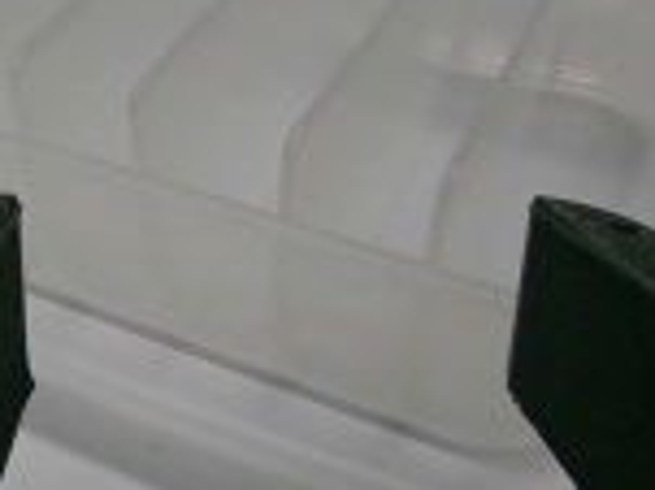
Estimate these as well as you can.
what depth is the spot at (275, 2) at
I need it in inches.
8.0 inches
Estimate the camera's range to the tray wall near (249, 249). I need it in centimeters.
16.0 centimeters
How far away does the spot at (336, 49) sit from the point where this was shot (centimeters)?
24.7 centimeters
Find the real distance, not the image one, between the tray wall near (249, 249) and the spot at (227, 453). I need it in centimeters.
4.6 centimeters
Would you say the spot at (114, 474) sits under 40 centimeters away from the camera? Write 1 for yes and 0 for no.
1
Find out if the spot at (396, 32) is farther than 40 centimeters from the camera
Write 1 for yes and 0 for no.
0
